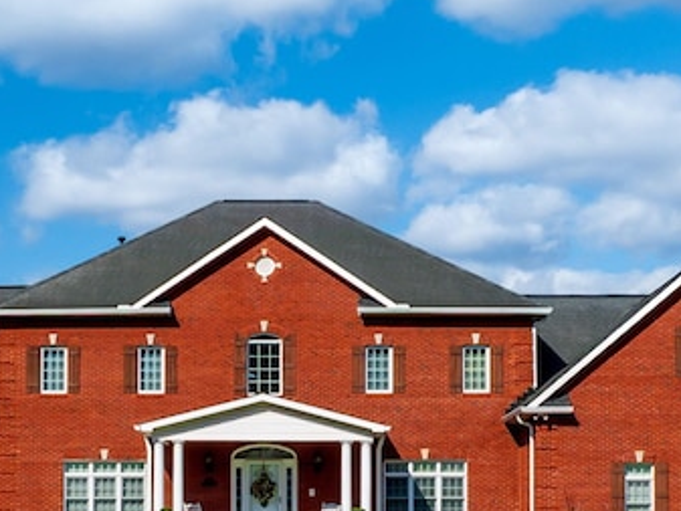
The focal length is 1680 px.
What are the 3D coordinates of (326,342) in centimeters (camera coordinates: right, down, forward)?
(-35, 213, 4126)

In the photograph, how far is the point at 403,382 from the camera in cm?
4137

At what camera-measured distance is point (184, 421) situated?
38.9 m

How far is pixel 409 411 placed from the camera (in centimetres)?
4134

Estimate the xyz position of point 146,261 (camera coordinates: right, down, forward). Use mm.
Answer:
(-4966, 155, 42893)

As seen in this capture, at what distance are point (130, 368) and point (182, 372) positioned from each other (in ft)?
4.27

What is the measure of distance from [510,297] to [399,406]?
3835 mm

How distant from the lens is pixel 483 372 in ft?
136

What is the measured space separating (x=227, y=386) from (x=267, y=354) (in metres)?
1.28

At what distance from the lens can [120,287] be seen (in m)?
41.8

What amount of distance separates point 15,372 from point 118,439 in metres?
3.03

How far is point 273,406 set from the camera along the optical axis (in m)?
39.0

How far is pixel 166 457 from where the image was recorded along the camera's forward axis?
41.1 meters

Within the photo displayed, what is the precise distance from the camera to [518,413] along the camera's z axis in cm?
3948

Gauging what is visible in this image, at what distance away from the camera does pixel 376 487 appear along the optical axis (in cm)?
4075

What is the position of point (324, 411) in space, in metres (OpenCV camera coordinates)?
(-0.38, 3.66, 39.49)

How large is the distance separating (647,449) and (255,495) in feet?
31.0

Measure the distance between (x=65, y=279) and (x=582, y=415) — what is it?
13.3 m
